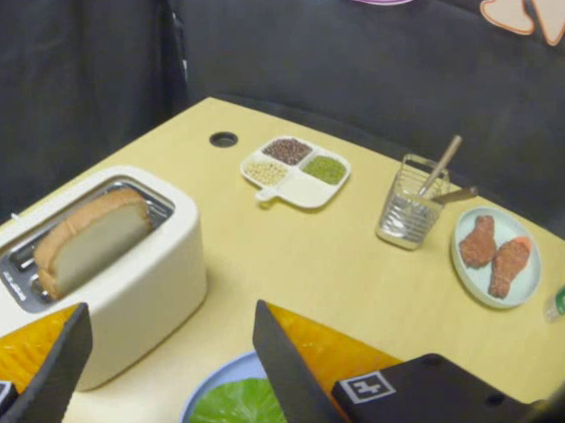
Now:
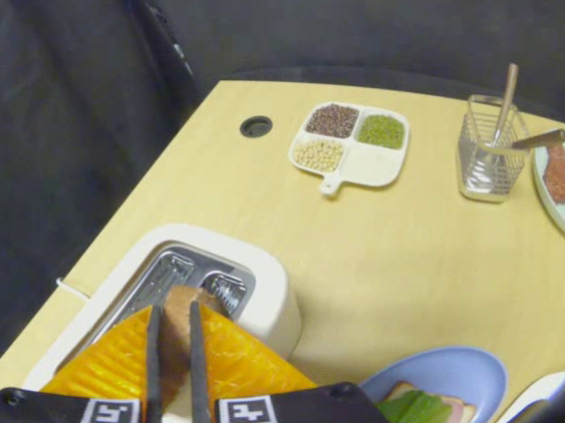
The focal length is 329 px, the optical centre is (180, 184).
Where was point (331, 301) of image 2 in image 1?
[236, 283]
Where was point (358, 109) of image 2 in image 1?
[313, 148]
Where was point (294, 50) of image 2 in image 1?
[282, 87]
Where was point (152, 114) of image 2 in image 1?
[141, 107]
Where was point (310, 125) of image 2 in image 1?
[267, 149]
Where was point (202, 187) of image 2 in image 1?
[158, 172]
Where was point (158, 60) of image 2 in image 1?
[163, 64]
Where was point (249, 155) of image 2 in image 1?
[208, 159]
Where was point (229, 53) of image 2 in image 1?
[224, 76]
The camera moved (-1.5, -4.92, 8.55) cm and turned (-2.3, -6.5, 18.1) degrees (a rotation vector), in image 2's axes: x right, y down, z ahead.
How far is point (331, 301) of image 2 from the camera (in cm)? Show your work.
Match in image 1: (236, 283)
Lens distortion: too large to triangulate
Depth by eye ≈ 29.6 cm
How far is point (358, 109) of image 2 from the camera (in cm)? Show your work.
Match in image 1: (313, 148)
Lens distortion: too large to triangulate
Depth by eye ≈ 45.0 cm
